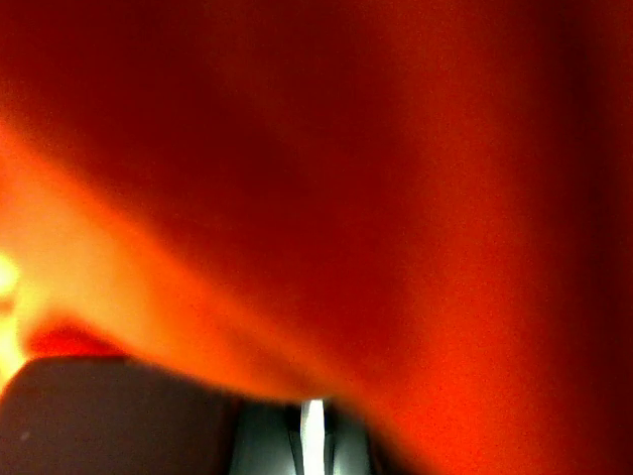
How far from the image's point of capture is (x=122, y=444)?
0.096 feet

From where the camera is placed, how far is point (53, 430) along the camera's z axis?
0.030m

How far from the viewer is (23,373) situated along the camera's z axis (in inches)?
1.32

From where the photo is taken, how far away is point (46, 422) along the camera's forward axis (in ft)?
0.099

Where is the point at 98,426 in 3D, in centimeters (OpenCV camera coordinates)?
(-1.7, 1.4, 3.0)

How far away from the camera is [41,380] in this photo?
32 millimetres

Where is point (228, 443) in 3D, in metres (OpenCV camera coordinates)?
(-0.010, 0.024, 0.046)

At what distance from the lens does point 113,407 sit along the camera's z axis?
0.101 feet

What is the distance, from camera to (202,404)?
1.63 inches

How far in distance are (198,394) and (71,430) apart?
0.042 feet

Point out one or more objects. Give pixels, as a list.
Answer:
- orange t-shirt [397, 197]

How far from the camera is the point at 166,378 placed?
0.034 metres
